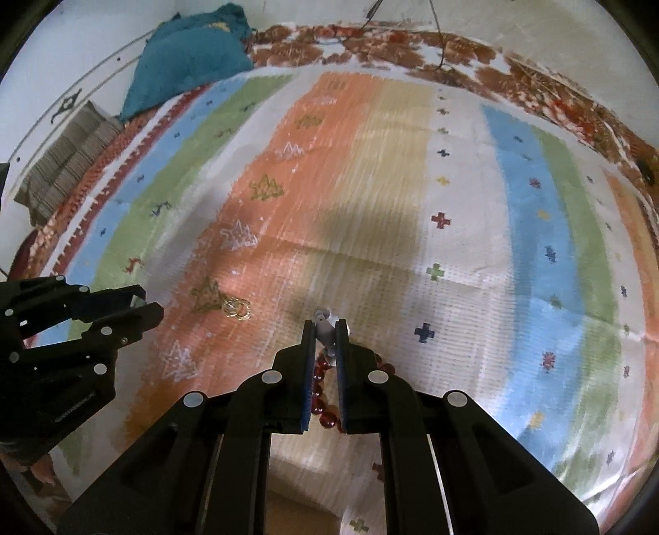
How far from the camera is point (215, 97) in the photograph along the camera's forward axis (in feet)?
1.362

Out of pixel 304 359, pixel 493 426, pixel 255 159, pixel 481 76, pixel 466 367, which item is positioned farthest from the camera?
pixel 481 76

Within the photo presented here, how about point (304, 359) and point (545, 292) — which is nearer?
point (304, 359)

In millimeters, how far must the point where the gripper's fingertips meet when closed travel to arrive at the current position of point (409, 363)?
85

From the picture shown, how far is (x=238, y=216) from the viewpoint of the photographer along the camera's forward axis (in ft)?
0.827

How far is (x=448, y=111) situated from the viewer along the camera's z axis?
1.046 ft

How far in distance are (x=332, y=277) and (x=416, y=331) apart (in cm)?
8.4

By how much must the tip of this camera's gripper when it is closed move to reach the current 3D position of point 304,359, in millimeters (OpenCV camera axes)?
(-10, -4, -42)

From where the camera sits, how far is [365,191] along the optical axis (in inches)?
10.03

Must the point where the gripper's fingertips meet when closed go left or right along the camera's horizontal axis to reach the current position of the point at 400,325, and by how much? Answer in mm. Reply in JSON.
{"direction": "right", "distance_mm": 56}

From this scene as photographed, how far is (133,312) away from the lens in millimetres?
113

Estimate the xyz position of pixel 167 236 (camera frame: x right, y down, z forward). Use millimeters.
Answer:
(-189, -38, 251)

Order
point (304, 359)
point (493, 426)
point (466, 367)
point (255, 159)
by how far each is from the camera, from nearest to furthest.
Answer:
point (493, 426)
point (304, 359)
point (466, 367)
point (255, 159)

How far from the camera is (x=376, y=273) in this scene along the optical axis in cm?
21.4

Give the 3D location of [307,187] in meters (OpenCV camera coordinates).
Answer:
(-0.023, -0.088, 0.263)

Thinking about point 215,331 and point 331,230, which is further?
point 331,230

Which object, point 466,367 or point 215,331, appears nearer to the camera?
point 466,367

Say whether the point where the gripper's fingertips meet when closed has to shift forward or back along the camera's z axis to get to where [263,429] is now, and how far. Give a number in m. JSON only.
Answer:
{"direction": "back", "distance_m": 0.073}

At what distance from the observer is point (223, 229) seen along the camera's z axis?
246 millimetres

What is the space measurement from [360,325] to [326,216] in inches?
4.37

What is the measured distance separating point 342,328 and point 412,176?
0.216 m

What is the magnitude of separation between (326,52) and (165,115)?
41.8 cm

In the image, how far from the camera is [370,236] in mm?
231

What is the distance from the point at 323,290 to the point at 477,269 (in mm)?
142

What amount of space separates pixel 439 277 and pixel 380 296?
0.182ft

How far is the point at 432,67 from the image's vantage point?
15.92 inches

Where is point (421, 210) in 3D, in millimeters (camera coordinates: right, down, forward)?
(93, -59, 238)
